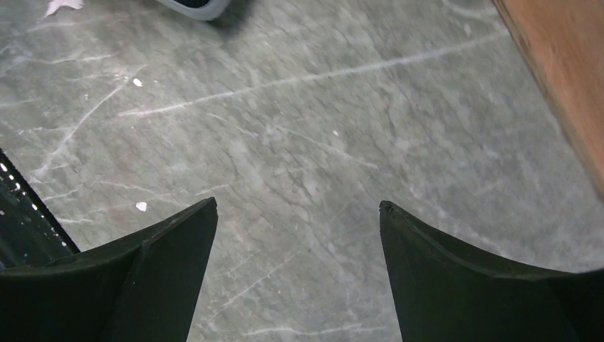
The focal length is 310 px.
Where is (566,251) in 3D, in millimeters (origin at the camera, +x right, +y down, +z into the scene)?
(235, 75, 277)

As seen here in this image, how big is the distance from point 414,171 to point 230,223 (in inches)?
6.62

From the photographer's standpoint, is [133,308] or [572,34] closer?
[133,308]

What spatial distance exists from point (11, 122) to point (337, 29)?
29.0cm

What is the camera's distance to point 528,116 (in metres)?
0.261

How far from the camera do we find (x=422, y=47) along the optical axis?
254mm

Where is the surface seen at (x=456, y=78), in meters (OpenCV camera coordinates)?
(0.125, -0.077, 0.257)

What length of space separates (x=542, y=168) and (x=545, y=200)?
0.029 metres

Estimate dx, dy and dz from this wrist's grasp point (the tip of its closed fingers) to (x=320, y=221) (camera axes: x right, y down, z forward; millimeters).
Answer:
(17, 27, 125)

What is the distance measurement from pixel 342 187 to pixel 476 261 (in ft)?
0.633

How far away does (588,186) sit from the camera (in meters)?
0.269

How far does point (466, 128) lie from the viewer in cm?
26.2

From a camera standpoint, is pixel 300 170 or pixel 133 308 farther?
pixel 300 170

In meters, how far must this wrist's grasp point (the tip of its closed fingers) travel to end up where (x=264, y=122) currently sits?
0.131

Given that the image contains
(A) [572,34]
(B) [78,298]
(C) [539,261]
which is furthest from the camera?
(C) [539,261]

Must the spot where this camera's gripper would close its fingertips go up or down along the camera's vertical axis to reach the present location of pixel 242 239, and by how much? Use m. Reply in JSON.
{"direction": "down", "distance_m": 0.043}

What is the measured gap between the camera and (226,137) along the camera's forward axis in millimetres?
264

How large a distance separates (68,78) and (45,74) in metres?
0.019

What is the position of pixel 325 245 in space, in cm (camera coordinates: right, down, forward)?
(1.6, 6.8, 27.7)

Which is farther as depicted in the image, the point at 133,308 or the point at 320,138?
the point at 320,138

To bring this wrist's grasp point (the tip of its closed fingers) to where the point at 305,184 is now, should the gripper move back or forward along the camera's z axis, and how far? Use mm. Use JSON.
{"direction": "forward", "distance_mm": 120}

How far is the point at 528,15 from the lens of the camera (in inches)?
9.43

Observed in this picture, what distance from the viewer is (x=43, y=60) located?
0.841 feet

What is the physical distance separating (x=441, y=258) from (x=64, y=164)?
31.2 cm

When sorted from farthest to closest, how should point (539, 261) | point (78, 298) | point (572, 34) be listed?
point (539, 261) > point (572, 34) > point (78, 298)

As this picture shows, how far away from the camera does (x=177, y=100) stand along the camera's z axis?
0.854 ft

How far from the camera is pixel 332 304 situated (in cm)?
28.4
